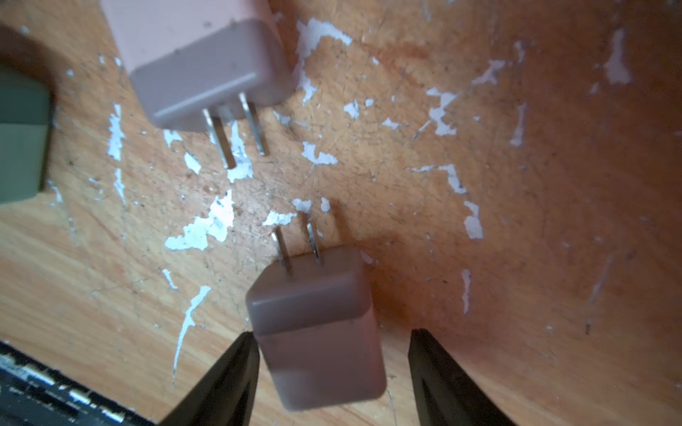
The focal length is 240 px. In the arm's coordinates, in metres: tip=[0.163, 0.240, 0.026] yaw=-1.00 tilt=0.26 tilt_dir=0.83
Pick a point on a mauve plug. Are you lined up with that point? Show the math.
Mauve plug: pixel (317, 331)
Going straight down, the gripper lands at: (335, 344)
Offset right in the image ≈ -0.005 m
Offset up in the image ≈ 0.016 m
Image right, in the arm's axes = (cos(yaw), sin(yaw)) = (cos(-1.00), sin(-1.00)) = (0.540, -0.841)
Image up, in the arm's axes = (-sin(yaw), cos(yaw)) = (0.841, 0.540)
Move = offset right * image right + offset up * image up = -0.005 * (0.540, -0.841) + 0.016 * (0.841, 0.540) = (0.011, 0.013) m
Target = tip + move = (0.163, 0.240) + (0.011, 0.013) = (0.174, 0.253) m
Length of the move = sqrt(0.011^2 + 0.013^2) = 0.017 m
Lined up (within 0.02 m)? 0.017 < 0.02, so yes
